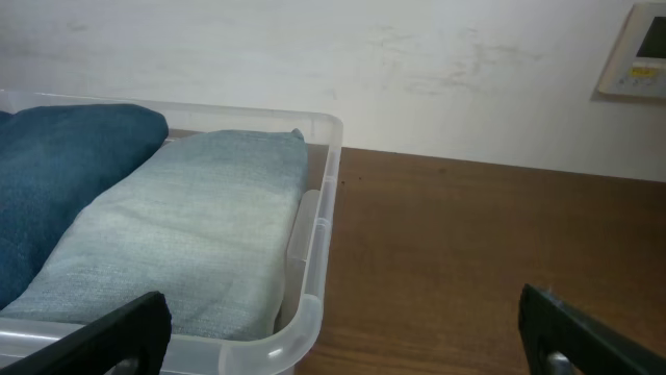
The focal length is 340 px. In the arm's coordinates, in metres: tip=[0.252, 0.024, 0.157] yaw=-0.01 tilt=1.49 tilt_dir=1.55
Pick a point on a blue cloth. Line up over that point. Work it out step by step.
Blue cloth: pixel (73, 147)
Going straight down, the gripper lands: below the image
Error right in the image ≈ -0.205 m
Error up in the image ≈ 0.183 m
Image right, in the arm's axes = (cos(yaw), sin(yaw)) = (cos(-0.01), sin(-0.01)) = (1.000, -0.010)
Image up, in the arm's axes = (-sin(yaw), cos(yaw)) = (0.010, 1.000)
Move = error right × image right + error up × image up = -0.205 × (1.000, -0.010) + 0.183 × (0.010, 1.000) = (-0.203, 0.185) m
New position = tip + move = (0.252, 0.024) + (-0.203, 0.185) = (0.049, 0.209) m
Length of the move = √((-0.203)² + 0.185²) = 0.275 m
Lined up before the move (within 0.02 m)? 0.275 ≥ 0.02, so no
